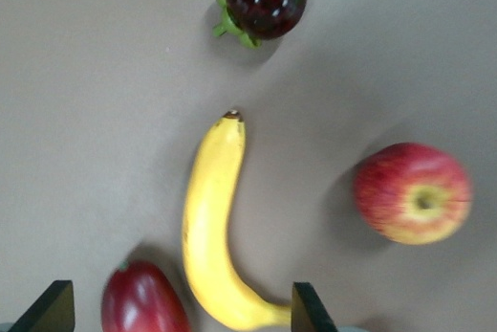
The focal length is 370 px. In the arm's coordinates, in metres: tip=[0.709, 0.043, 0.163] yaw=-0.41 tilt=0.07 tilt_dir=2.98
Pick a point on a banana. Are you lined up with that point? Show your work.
Banana: pixel (208, 234)
Spot straight below the gripper: (205, 224)
Offset right in the picture ≈ 0.003 m
Offset up in the picture ≈ -0.009 m
Picture right, in the arm's axes = (cos(yaw), sin(yaw)) = (cos(-0.41), sin(-0.41)) = (0.917, -0.399)
Picture up, in the arm's axes = (-sin(yaw), cos(yaw)) = (0.399, 0.917)
Move = offset right · picture right + offset up · picture up = 0.003 · (0.917, -0.399) + (-0.009) · (0.399, 0.917) = (-0.001, -0.009) m
Target = tip + move = (0.709, 0.043) + (-0.001, -0.009) = (0.708, 0.034) m
Distance to move = √((-0.001)² + (-0.009)²) = 0.009 m
Lined up (within 0.02 m)? 0.009 < 0.02, so yes
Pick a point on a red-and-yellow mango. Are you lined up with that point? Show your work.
Red-and-yellow mango: pixel (146, 323)
Spot straight below the gripper: (205, 224)
Offset right in the picture ≈ -0.047 m
Offset up in the picture ≈ -0.078 m
Picture right, in the arm's axes = (cos(yaw), sin(yaw)) = (cos(-0.41), sin(-0.41)) = (0.917, -0.399)
Picture up, in the arm's axes = (-sin(yaw), cos(yaw)) = (0.399, 0.917)
Move = offset right · picture right + offset up · picture up = -0.047 · (0.917, -0.399) + (-0.078) · (0.399, 0.917) = (-0.074, -0.053) m
Target = tip + move = (0.709, 0.043) + (-0.074, -0.053) = (0.635, -0.010) m
Distance to move = √((-0.074)² + (-0.053)²) = 0.091 m
Lined up (within 0.02 m)? 0.091 ≥ 0.02, so no
